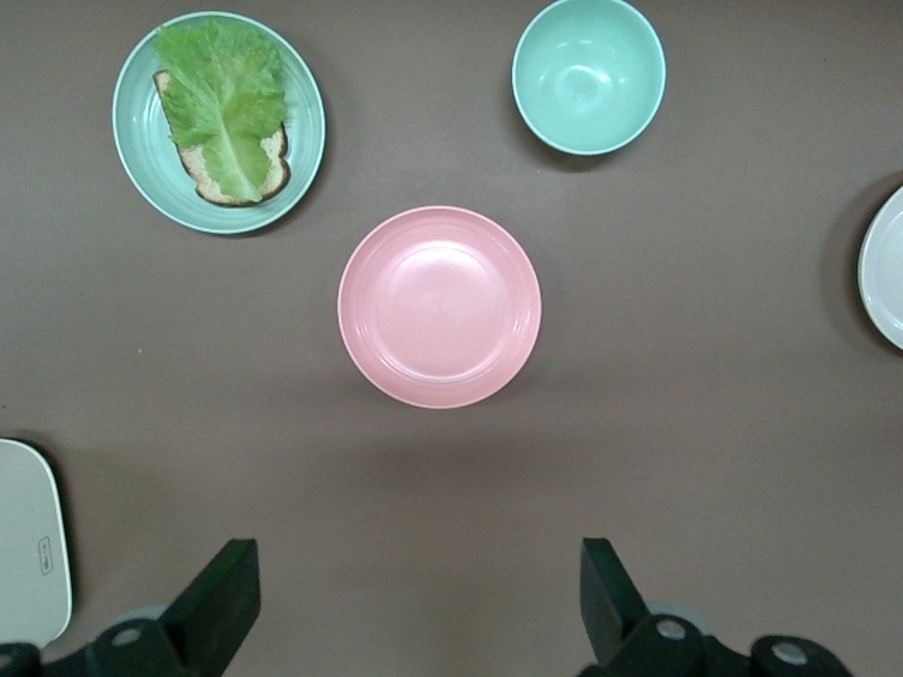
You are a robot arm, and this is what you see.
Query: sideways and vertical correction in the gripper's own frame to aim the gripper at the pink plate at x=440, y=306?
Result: left by 6 mm and up by 66 mm
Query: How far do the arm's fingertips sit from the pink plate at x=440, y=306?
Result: 403 mm
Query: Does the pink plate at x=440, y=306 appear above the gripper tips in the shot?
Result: yes
